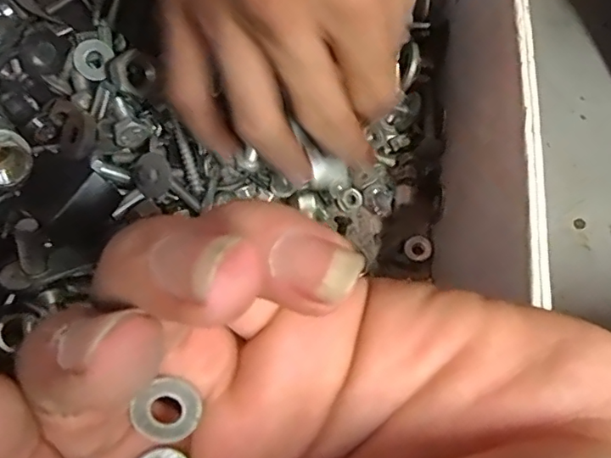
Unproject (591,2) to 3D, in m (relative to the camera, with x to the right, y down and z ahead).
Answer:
(0.164, -0.130, 0.308)

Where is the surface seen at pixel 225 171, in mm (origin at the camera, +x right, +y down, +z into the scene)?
(-37, -27, 250)

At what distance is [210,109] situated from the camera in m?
0.207

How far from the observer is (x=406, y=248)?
247 millimetres

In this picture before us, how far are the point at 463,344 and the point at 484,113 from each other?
15.7 centimetres

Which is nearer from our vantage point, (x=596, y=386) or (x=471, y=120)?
(x=596, y=386)

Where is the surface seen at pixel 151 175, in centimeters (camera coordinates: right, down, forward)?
(-6.6, -2.3, 22.9)

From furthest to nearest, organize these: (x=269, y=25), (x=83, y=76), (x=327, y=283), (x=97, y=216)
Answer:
(x=83, y=76) → (x=97, y=216) → (x=269, y=25) → (x=327, y=283)

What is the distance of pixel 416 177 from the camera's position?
0.834 ft

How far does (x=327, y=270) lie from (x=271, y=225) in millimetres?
13

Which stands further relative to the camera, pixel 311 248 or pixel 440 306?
pixel 440 306

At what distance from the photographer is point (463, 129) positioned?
0.810 feet

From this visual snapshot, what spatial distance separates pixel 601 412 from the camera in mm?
100

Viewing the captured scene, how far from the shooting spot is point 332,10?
0.162 m

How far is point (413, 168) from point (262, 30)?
0.114m

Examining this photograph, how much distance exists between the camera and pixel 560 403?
0.332 feet

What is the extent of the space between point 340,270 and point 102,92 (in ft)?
0.656

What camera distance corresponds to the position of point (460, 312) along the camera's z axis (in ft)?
0.372

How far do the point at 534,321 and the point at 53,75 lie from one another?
23.4 cm

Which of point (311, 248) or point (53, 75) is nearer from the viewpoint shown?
point (311, 248)

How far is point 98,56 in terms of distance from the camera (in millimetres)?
256

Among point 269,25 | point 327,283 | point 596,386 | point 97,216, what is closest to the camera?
point 327,283

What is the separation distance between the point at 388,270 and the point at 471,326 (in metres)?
0.140
